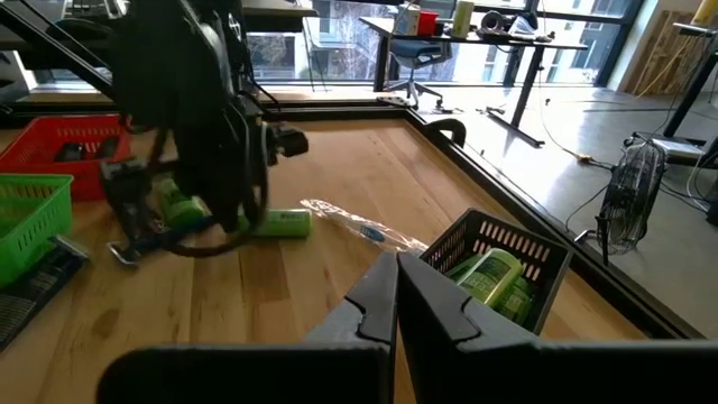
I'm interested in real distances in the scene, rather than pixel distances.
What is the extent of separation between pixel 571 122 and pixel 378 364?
4.17m

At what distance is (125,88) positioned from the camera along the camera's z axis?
0.21 metres

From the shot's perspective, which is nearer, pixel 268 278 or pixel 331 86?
pixel 268 278

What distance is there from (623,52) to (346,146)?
5375 mm

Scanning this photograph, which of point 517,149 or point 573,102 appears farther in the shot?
point 573,102

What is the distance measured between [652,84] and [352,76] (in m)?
3.91

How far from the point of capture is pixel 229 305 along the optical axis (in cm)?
32.6

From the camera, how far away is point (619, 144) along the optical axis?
3203 mm

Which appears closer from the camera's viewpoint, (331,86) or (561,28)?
(331,86)

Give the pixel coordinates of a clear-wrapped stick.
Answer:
(353, 225)

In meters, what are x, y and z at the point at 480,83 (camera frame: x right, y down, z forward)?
(1.268, -1.308, 4.023)

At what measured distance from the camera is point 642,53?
437.4cm

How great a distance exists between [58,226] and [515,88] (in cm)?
447.4

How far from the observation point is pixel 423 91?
12.219ft

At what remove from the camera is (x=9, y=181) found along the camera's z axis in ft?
1.21

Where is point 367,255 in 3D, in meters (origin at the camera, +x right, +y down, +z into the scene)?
(0.001, 0.060, 0.405)

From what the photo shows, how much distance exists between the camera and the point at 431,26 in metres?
2.32

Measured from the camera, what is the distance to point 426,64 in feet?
10.59
